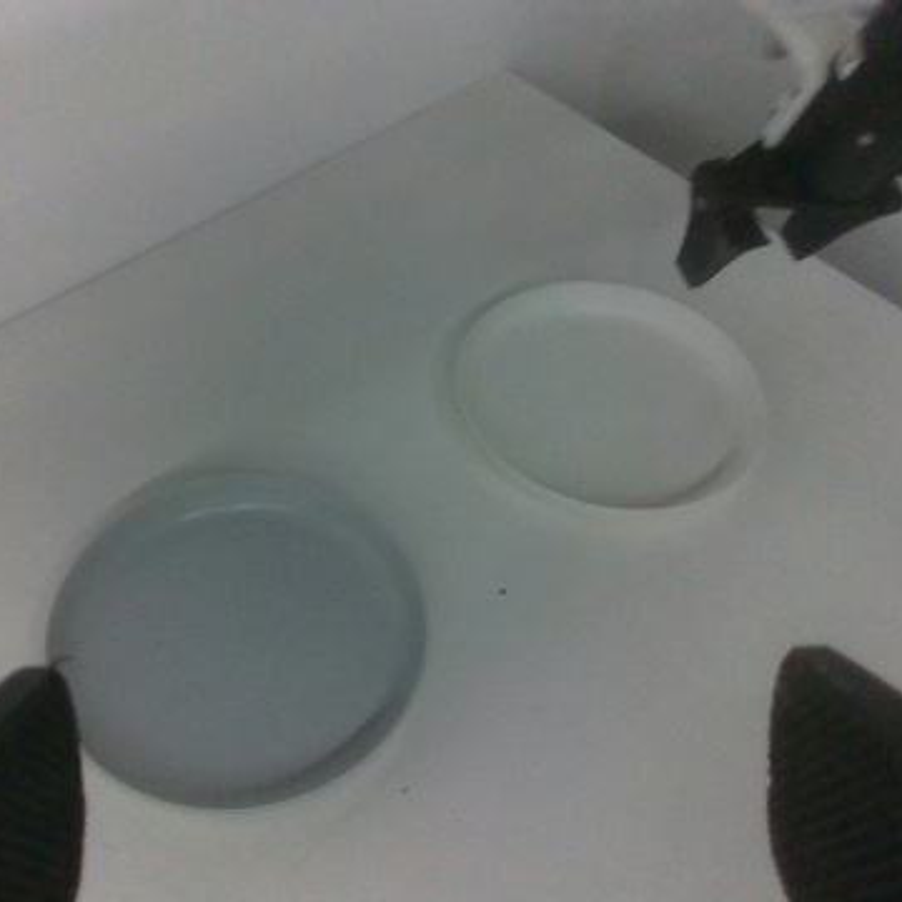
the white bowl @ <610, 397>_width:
7.4 inches
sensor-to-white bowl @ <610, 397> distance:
27.4 inches
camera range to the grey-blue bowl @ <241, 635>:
23.6 inches
